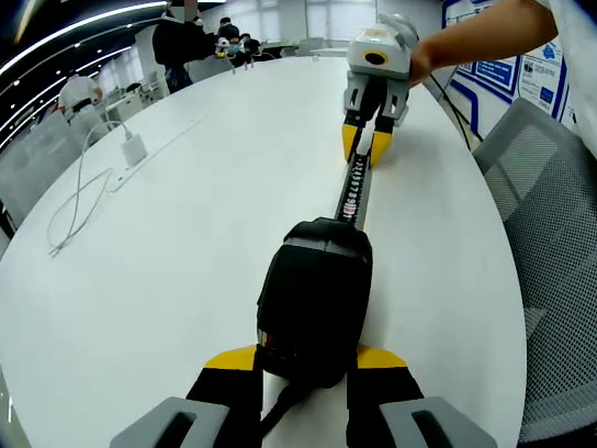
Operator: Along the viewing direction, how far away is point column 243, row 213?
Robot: Approximately 23.7 cm.
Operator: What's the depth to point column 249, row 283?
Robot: Approximately 17.8 cm.
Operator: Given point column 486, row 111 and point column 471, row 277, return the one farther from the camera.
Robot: Point column 486, row 111.
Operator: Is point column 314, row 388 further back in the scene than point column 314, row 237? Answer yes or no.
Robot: Yes.
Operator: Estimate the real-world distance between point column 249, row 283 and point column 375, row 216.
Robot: Approximately 13.5 cm.
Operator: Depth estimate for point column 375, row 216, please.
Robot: Approximately 22.2 cm.
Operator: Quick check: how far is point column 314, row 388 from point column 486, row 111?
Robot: Approximately 299.9 cm.
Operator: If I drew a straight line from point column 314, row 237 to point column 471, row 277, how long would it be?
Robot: Approximately 17.1 cm.
